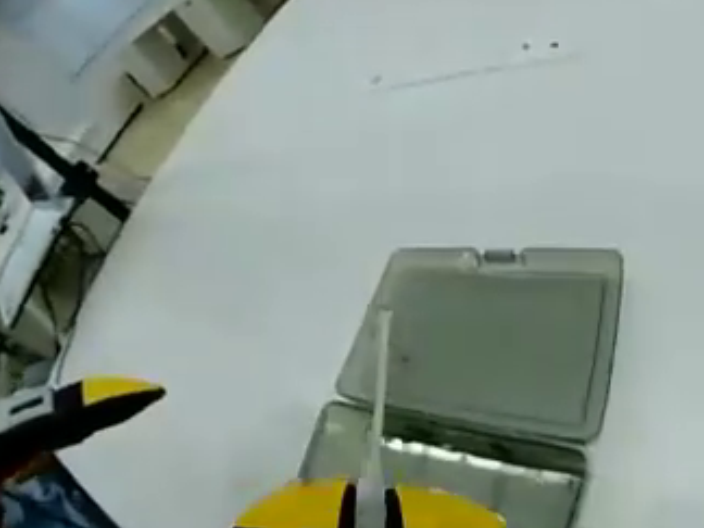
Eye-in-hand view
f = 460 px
camera range to the point at (644, 255) ... 26 cm
direct distance the point at (644, 255)–the point at (255, 485) ... 33 cm
the point at (557, 38) z distance from camera ... 42 cm
